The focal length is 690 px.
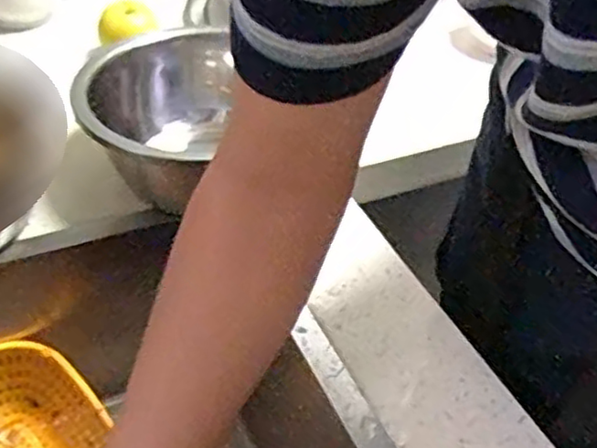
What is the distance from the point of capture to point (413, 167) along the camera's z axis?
0.726m

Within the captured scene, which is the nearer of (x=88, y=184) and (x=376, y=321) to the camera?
(x=376, y=321)

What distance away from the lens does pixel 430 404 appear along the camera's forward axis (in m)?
0.479

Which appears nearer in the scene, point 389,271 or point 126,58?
point 389,271

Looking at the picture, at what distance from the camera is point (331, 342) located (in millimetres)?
515

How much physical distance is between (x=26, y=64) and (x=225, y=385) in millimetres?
663

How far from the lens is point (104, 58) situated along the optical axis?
641mm

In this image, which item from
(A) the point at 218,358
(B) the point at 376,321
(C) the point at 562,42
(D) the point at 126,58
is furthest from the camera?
(D) the point at 126,58

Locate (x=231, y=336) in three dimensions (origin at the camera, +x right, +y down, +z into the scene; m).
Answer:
(-0.040, 0.068, 0.415)

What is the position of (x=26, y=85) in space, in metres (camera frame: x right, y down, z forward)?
(-0.376, -0.191, 0.937)

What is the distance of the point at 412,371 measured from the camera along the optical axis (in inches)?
19.70

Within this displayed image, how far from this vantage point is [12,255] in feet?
1.881

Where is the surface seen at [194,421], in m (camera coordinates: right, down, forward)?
(-0.062, 0.117, 0.406)

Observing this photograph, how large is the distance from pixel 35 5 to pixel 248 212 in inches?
24.56

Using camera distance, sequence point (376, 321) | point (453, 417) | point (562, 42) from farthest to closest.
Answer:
point (376, 321) → point (453, 417) → point (562, 42)

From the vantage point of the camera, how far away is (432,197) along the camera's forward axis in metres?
0.751

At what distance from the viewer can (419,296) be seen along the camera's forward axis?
552mm

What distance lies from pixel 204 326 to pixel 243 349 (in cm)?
2.8

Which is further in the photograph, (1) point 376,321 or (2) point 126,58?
(2) point 126,58

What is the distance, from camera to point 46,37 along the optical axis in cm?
91.0

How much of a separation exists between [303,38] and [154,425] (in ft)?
0.775

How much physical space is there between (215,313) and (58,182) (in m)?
0.291

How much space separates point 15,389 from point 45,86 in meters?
0.469
